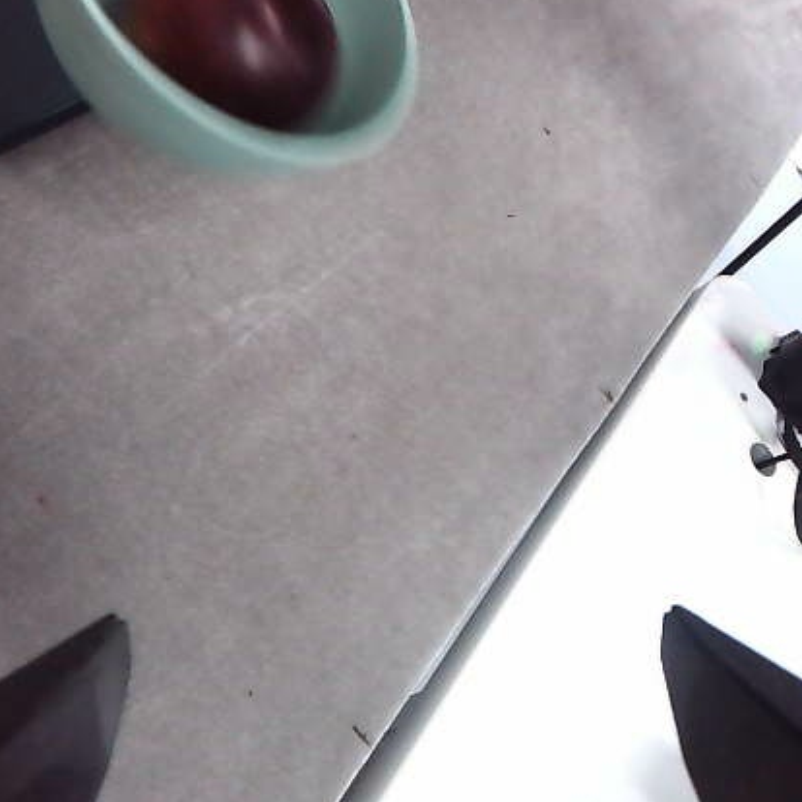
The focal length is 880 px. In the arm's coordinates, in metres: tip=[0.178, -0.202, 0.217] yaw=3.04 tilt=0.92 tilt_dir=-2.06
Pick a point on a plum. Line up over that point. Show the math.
Plum: at (239, 37)
Going straight down, the gripper lands at: (127, 768)
Gap right in the image ≈ -0.013 m (measured parallel to the ground, though from here the point appears right of the landing spot)
Gap up in the image ≈ 0.215 m
Image right, in the arm's axes = (cos(yaw), sin(yaw)) = (cos(3.04), sin(3.04)) = (-0.995, 0.101)
Image up, in the arm's axes = (-sin(yaw), cos(yaw)) = (-0.101, -0.995)
Move = gap right · image right + gap up · image up = -0.013 · (-0.995, 0.101) + 0.215 · (-0.101, -0.995) = (-0.009, -0.215) m
Goal = tip + move = (0.178, -0.202) + (-0.009, -0.215) = (0.169, -0.417) m
Length of the move = √((-0.009)² + (-0.215)²) = 0.215 m
Lined up before moving (within 0.02 m)? 0.215 ≥ 0.02, so no
